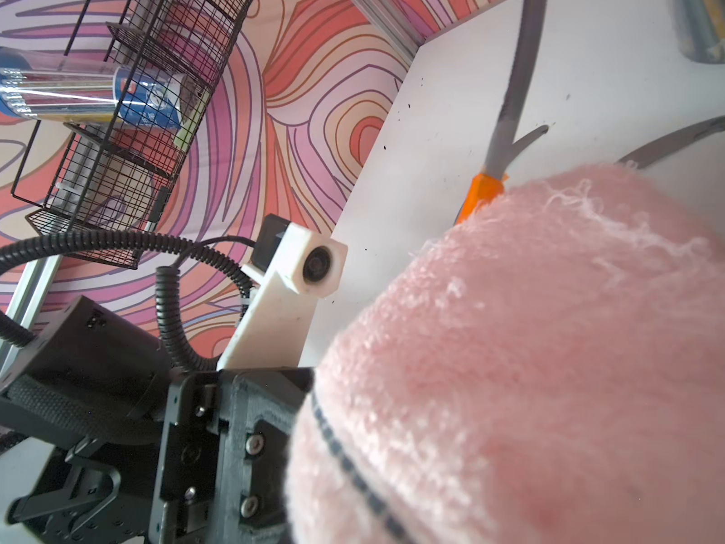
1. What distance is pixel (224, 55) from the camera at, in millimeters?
about 420 millimetres
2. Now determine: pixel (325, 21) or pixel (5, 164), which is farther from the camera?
pixel (325, 21)
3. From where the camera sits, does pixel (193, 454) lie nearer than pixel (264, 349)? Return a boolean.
true
